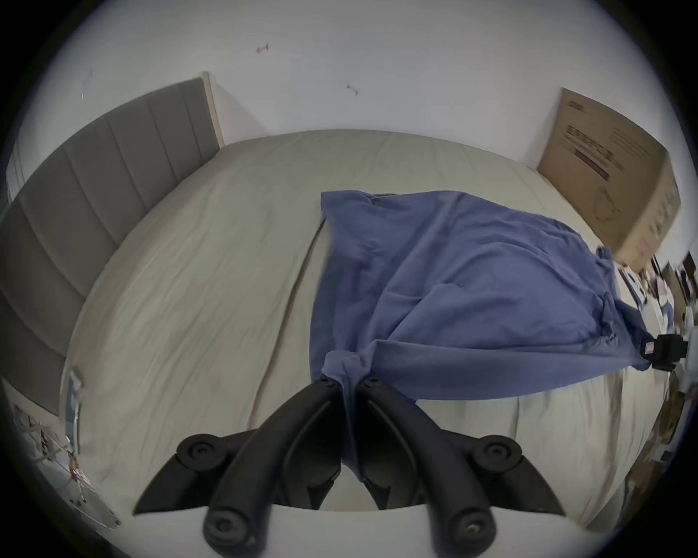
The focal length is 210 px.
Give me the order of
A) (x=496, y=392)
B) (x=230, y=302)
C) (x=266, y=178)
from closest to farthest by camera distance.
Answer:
(x=496, y=392)
(x=230, y=302)
(x=266, y=178)

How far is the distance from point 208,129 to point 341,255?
866mm

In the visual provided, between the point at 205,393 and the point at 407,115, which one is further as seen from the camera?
the point at 407,115

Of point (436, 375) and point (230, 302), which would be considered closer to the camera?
point (436, 375)

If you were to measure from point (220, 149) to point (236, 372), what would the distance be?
0.921 meters

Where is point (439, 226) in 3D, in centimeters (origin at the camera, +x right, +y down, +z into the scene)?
(12.3, -7.3, 25.9)

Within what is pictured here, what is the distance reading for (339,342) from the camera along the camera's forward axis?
0.176 m

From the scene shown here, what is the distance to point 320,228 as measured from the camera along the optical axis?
281 millimetres

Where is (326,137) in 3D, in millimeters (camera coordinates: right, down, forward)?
(-77, -483, 588)

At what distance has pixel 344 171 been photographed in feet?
1.300

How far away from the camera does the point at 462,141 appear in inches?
25.38

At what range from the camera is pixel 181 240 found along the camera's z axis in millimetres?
281

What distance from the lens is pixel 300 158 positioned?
0.454 m

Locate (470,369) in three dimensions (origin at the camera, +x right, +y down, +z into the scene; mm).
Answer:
(93, 68, 130)

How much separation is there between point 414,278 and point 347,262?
0.075 meters

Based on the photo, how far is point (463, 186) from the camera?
0.378m

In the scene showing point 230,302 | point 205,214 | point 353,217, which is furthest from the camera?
point 205,214

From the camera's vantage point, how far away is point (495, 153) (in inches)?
25.03

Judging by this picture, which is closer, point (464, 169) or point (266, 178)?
point (266, 178)

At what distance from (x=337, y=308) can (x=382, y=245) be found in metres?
0.102

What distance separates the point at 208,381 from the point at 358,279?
188 mm

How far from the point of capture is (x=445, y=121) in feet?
1.962

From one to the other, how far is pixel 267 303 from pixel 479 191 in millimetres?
463
